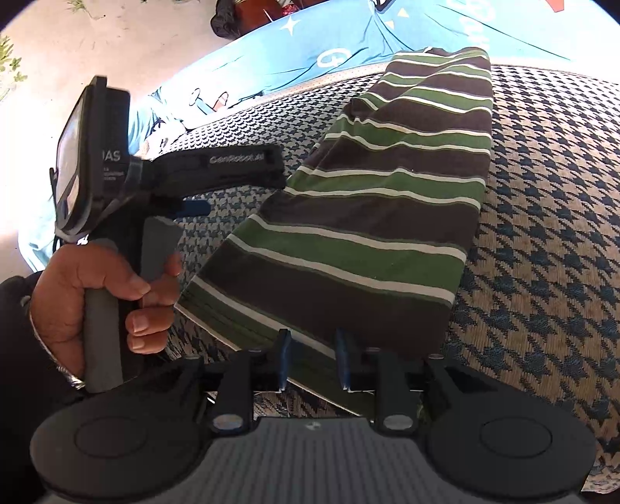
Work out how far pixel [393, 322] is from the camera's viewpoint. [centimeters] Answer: 14.9 centimeters
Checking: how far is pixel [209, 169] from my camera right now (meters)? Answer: 0.153 meters
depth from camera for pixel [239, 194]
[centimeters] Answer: 33.0 centimeters
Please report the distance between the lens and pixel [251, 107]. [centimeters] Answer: 56.2 centimeters
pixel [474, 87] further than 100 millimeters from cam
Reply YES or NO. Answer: YES
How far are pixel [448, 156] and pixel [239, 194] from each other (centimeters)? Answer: 23.4 centimeters
